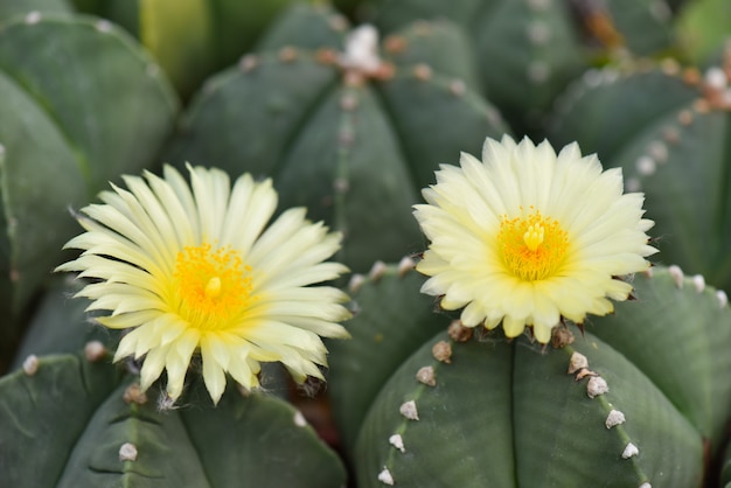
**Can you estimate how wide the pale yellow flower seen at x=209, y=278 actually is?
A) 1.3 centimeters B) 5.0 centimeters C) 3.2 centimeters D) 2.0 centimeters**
B

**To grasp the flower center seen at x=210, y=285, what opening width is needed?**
1.5 centimeters.

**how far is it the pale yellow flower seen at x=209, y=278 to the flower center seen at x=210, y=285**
0.5 centimeters.

